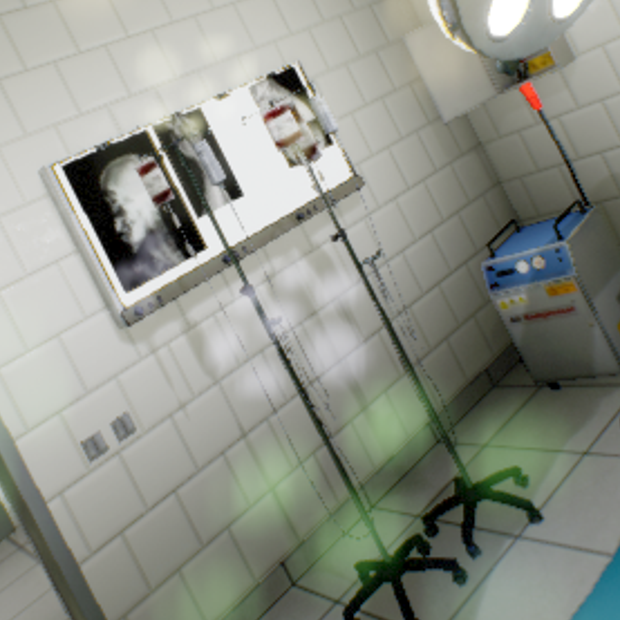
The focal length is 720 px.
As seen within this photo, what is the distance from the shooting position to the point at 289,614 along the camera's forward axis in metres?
2.99

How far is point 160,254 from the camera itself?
2.84 metres

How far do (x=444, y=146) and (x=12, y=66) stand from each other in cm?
238

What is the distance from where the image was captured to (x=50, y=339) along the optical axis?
2.66 metres

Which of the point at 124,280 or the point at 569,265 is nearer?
the point at 124,280

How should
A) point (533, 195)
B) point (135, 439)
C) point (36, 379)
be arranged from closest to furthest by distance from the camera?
point (36, 379), point (135, 439), point (533, 195)

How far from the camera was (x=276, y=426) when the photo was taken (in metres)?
3.20

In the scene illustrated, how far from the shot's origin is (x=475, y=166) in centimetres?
415

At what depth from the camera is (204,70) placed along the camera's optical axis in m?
3.15

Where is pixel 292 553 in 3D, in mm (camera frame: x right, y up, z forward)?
(-95, -970, 3169)

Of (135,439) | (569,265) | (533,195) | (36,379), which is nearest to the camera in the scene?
(36,379)

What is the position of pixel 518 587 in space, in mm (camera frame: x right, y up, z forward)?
(646, -856, 2566)

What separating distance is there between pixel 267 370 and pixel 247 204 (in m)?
0.73

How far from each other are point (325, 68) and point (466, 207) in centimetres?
113

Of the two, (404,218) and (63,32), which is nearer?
(63,32)

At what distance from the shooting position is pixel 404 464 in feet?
11.7

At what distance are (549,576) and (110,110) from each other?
2318 mm

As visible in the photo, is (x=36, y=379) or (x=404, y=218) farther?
(x=404, y=218)

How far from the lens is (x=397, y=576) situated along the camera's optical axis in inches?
106

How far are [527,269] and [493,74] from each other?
1.12 m

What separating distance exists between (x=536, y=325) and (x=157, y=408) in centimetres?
173

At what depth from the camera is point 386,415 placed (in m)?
3.56

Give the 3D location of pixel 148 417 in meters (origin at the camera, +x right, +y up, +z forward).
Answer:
(-0.64, -0.40, 2.86)
